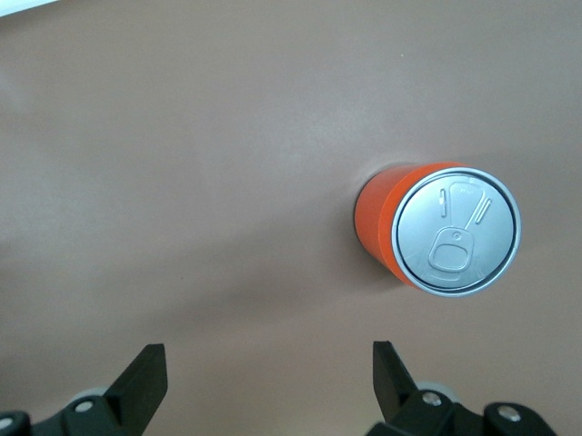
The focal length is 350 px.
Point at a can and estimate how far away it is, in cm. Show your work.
Pixel: (439, 222)
Opposite edges: (415, 286), (458, 164)
Size in pixels = √((458 - 415)² + (286 - 164)²) = 129 px
Actual size ≈ 16.3 cm
Distance = focal length · actual size / size in pixels = 350 · 16.3 / 129 = 44.2 cm
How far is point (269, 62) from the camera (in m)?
0.597
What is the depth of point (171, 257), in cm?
64.4
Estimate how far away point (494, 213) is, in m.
0.440
